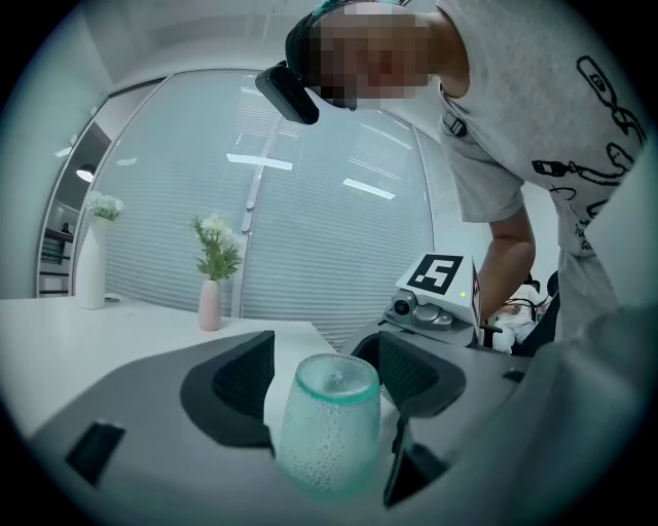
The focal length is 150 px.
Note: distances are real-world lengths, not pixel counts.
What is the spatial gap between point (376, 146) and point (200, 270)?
1.146 meters

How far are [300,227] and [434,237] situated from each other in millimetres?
893

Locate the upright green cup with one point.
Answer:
[327,433]

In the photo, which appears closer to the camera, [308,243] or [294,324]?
[294,324]

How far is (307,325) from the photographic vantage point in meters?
0.532

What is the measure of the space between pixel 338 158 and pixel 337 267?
587mm

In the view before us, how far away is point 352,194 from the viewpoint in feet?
2.463

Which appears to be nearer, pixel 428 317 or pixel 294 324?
pixel 428 317

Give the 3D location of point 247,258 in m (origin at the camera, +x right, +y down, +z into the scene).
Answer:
(-0.312, -0.006, 0.563)

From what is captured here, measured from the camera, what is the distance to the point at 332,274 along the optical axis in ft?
2.202

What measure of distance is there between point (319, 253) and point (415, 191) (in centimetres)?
82.1

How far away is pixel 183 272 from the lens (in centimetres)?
46.8

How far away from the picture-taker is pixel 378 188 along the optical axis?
0.816 meters

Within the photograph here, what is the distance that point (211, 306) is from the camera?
334 millimetres

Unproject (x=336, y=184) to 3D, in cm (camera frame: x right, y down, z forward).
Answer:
(4.5, -37.9, 72.9)

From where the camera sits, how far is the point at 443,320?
5.20 inches

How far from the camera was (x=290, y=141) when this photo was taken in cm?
67.1

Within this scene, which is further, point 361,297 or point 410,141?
point 410,141
